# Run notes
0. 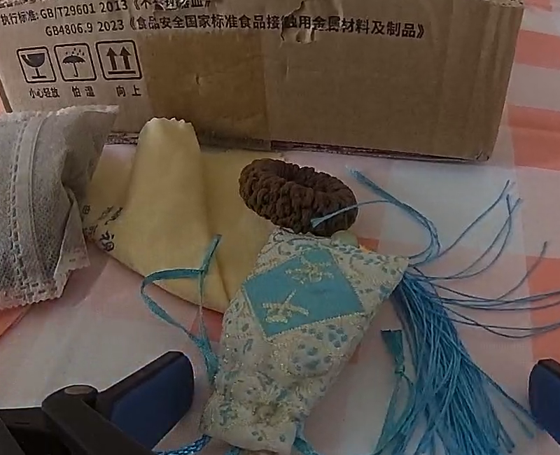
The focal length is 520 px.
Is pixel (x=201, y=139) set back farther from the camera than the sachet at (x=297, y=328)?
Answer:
Yep.
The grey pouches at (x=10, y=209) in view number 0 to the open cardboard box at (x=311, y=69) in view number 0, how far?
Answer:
It comes to 12.8 centimetres.
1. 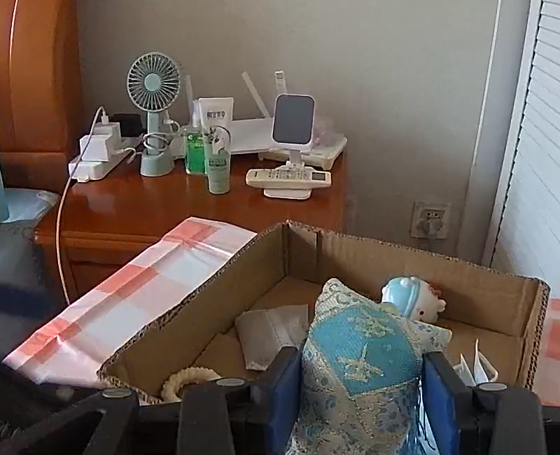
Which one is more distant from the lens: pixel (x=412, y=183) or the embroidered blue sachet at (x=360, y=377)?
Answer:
It would be pixel (x=412, y=183).
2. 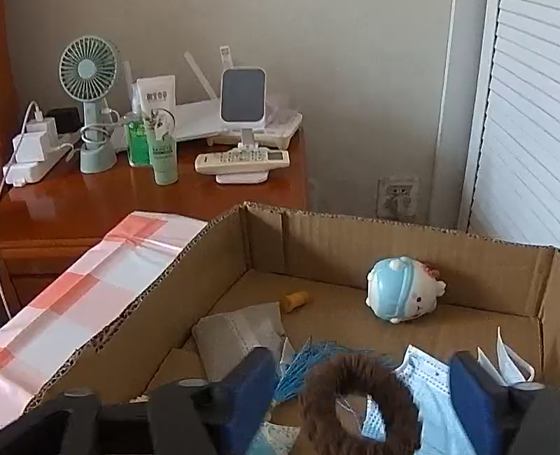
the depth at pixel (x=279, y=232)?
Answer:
Its depth is about 41.1 centimetres.
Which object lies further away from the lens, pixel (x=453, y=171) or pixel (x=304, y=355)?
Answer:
It would be pixel (x=453, y=171).
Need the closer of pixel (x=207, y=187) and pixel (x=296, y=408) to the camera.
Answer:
It's pixel (x=296, y=408).
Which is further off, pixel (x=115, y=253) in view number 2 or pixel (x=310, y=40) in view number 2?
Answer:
Pixel (x=310, y=40) in view number 2 lies farther out.
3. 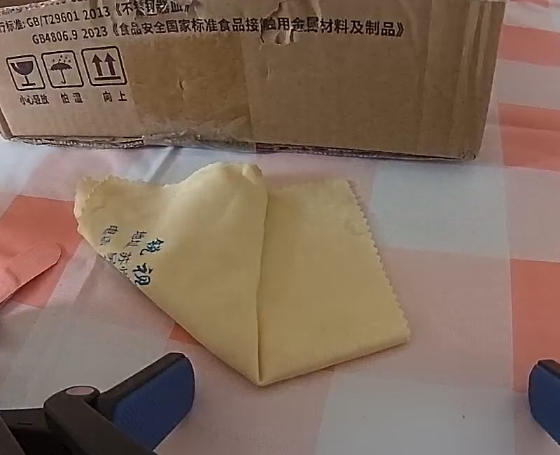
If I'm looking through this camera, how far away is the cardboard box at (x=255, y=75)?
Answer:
About 20.5 centimetres.
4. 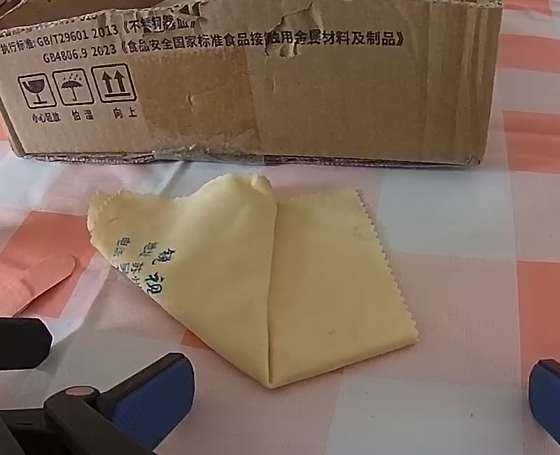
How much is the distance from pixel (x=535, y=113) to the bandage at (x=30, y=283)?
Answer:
26.0 centimetres
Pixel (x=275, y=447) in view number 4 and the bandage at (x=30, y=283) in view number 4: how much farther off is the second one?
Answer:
Looks like 6.0 centimetres.
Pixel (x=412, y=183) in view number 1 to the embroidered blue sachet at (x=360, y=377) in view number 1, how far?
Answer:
They're about 101.8 centimetres apart.
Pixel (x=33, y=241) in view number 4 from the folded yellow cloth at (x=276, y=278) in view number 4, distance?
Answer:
I get 12.0 centimetres.
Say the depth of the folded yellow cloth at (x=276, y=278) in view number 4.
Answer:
Roughly 18.5 centimetres from the viewpoint.
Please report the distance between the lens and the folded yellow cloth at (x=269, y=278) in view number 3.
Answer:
Around 17.9 centimetres.
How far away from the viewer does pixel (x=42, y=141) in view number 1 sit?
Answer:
Estimated at 89.1 centimetres.
